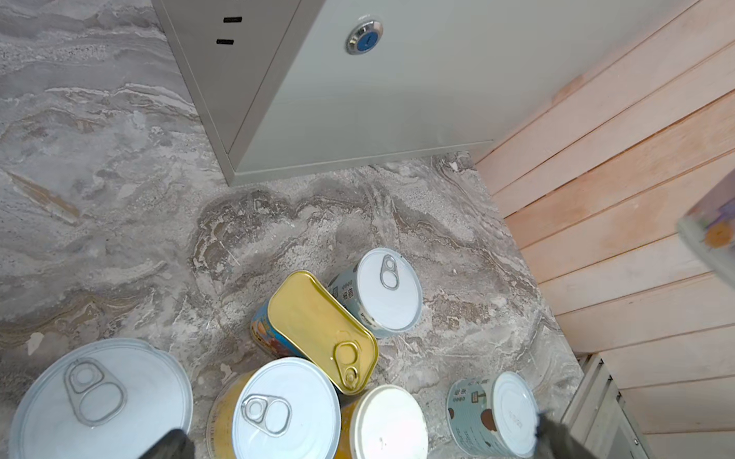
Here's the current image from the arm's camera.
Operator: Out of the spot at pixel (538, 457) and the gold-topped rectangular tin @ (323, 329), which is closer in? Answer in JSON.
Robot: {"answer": "spot at pixel (538, 457)"}
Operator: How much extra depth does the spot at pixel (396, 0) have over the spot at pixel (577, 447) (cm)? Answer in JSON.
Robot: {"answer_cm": 15}
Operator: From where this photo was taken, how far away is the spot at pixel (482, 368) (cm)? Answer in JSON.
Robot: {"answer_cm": 44}
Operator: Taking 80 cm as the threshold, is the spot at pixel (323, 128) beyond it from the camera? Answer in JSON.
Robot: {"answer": false}
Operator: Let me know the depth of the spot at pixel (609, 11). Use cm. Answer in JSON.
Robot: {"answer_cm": 41}
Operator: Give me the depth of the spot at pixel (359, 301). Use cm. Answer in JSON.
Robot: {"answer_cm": 30}
